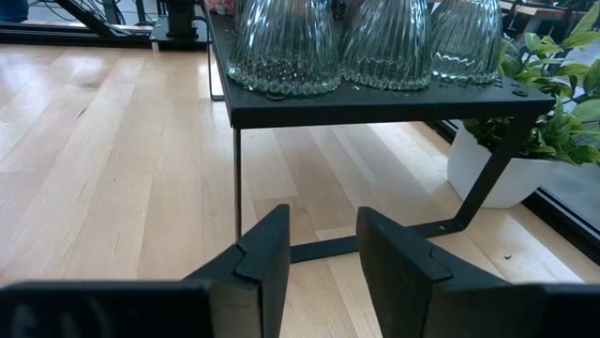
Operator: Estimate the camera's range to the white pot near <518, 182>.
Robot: 0.286 m
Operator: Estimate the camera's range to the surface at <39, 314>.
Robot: 0.033 m
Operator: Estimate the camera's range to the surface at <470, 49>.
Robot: 0.197 m
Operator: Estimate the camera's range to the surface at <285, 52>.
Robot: 0.155 m
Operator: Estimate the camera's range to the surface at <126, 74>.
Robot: 0.502 m
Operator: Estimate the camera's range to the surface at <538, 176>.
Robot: 0.276 m
